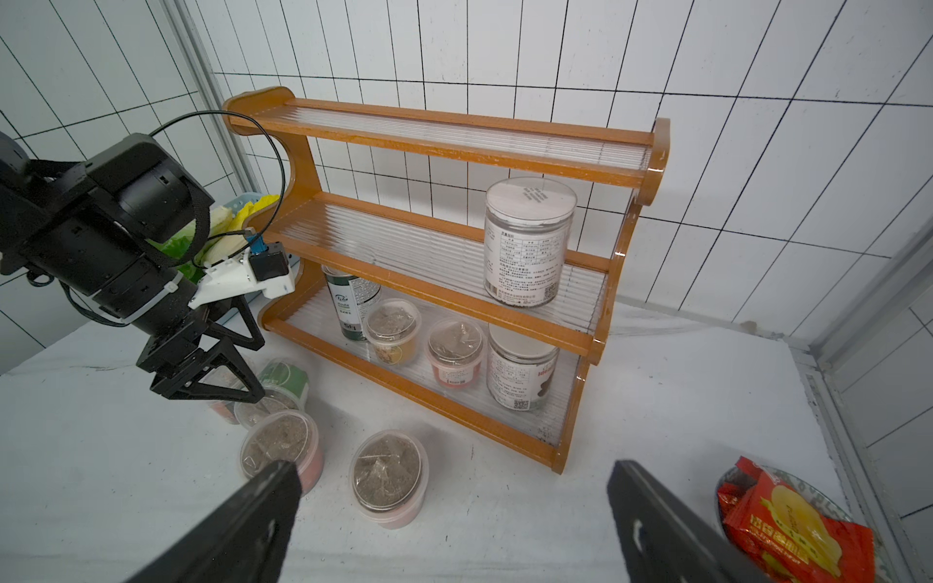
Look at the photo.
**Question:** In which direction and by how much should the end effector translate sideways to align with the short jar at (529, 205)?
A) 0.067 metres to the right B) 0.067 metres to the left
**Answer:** A

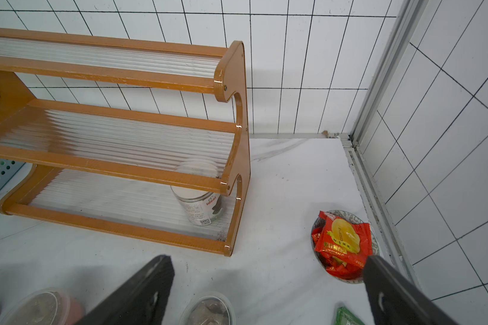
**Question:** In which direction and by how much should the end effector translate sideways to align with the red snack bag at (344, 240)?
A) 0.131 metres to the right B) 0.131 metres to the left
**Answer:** A

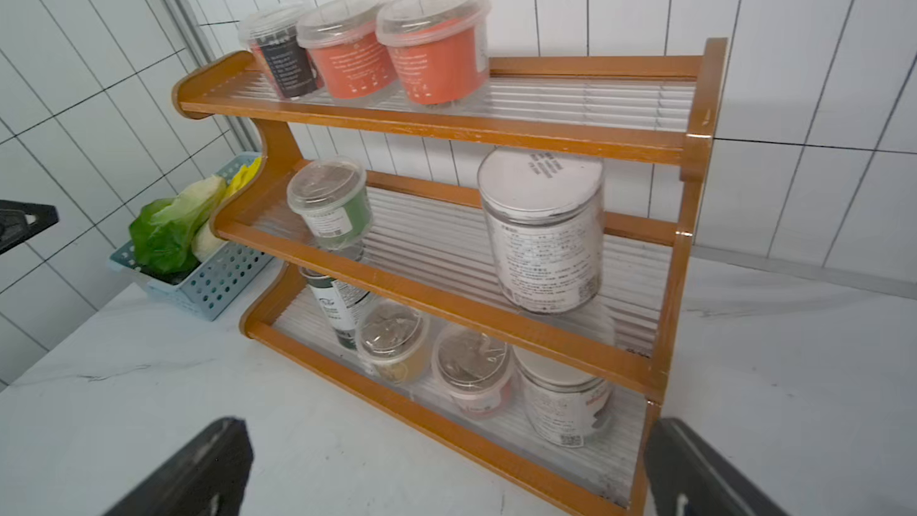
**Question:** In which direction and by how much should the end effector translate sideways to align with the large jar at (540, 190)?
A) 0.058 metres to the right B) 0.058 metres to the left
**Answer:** A

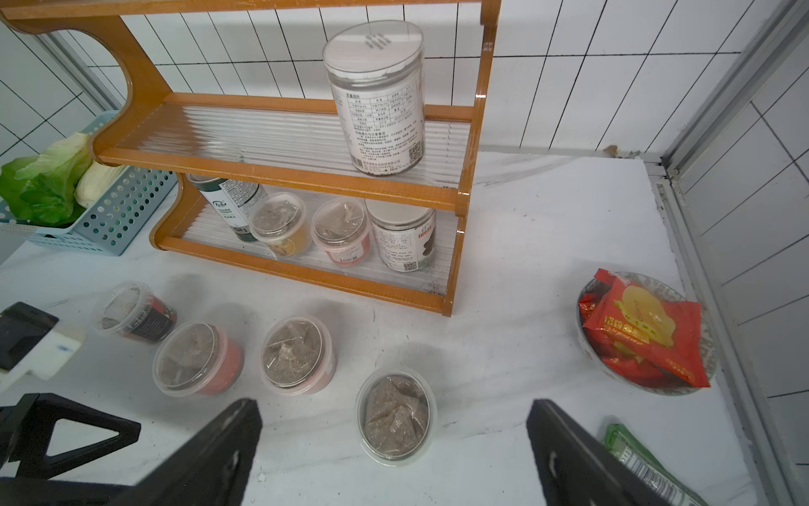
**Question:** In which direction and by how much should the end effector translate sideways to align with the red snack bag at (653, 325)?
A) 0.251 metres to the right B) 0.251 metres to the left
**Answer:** A

